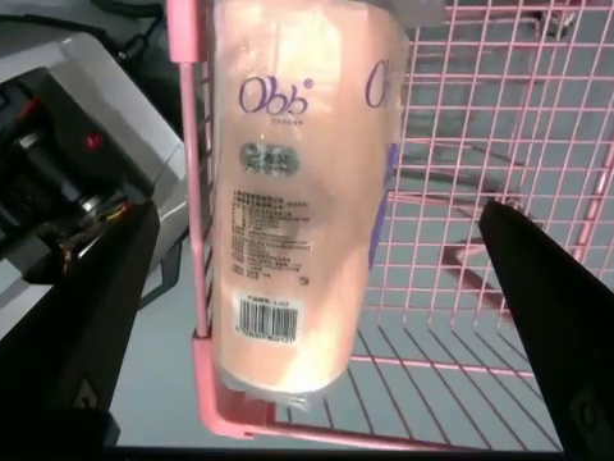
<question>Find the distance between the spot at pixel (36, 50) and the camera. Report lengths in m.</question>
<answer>0.622m.</answer>
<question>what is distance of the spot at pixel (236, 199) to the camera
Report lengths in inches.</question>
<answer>7.9in.</answer>
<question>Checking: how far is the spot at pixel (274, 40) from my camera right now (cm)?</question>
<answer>17.4cm.</answer>
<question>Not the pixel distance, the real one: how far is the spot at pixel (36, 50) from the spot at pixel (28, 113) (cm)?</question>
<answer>11.0cm.</answer>
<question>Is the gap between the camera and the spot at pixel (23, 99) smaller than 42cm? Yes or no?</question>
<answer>No.</answer>
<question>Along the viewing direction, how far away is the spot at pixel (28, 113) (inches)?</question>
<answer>26.6in.</answer>
